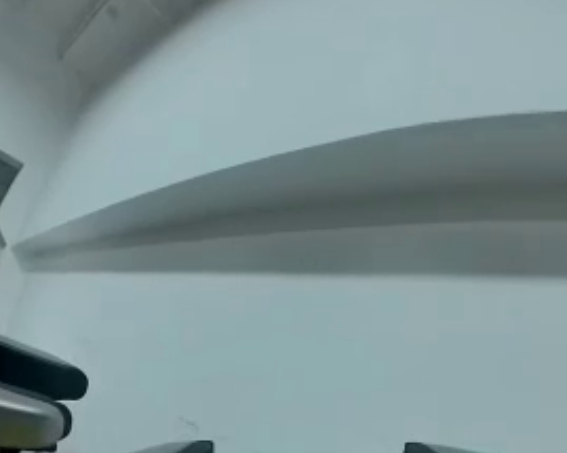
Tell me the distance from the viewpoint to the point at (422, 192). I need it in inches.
Approx. 20.8 in
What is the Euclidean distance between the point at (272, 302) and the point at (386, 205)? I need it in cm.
Approx. 28.1 cm
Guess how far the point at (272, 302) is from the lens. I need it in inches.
Approx. 23.8 in
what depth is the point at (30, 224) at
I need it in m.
Approx. 1.735 m
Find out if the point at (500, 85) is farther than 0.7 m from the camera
Nope
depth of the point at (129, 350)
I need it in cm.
Approx. 80.3 cm
